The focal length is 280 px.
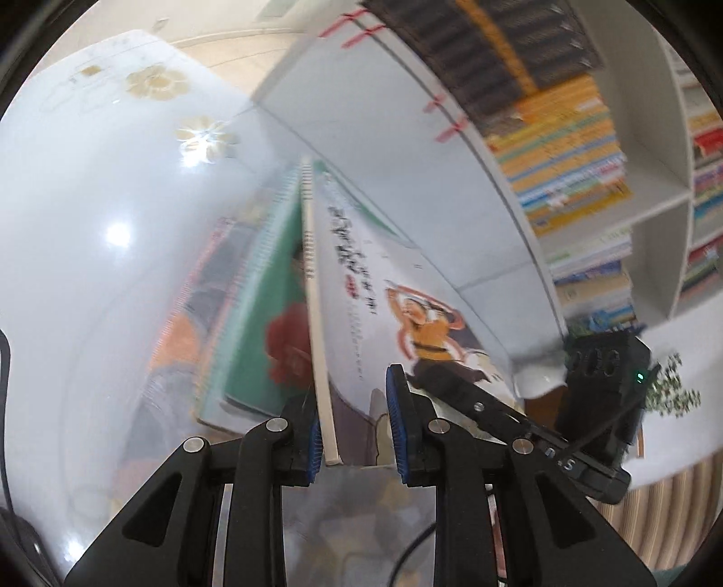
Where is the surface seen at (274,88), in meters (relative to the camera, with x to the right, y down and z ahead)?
(-0.098, -0.249, 0.245)

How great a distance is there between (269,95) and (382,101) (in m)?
0.14

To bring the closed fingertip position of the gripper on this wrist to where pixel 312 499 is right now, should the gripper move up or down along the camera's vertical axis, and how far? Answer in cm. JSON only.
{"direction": "down", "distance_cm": 11.1}

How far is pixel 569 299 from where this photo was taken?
0.54 meters

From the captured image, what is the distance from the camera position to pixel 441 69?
0.22 m

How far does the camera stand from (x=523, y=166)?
322mm

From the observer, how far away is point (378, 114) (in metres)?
0.27

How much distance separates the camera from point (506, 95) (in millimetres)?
225

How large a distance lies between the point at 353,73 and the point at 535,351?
76.8 cm

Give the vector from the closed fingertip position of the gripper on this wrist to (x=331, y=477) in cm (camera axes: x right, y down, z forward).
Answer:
(-2.0, 10.2, 5.3)

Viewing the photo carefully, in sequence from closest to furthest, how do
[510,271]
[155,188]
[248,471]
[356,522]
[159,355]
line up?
[248,471]
[159,355]
[155,188]
[356,522]
[510,271]

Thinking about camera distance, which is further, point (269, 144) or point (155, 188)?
point (269, 144)

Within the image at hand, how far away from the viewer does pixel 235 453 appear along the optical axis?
0.225 feet

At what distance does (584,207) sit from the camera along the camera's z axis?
0.34m

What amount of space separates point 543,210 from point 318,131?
37.2 cm

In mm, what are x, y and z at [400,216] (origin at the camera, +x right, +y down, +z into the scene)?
(61, -123, 387)

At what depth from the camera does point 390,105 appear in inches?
10.03

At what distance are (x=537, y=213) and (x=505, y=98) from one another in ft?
0.72

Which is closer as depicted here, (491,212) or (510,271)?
(491,212)

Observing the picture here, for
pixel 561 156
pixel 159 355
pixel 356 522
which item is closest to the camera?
pixel 159 355

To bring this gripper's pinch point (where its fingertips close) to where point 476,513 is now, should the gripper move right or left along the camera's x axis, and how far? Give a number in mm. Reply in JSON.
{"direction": "right", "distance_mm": 26}

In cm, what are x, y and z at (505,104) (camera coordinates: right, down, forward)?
(19.1, -25.3, 25.5)

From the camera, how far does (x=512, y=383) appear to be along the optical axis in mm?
653

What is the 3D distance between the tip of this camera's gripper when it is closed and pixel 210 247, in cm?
14.0

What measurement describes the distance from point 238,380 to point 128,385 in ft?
0.26

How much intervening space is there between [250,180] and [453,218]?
280 mm

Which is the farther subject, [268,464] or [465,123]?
[465,123]
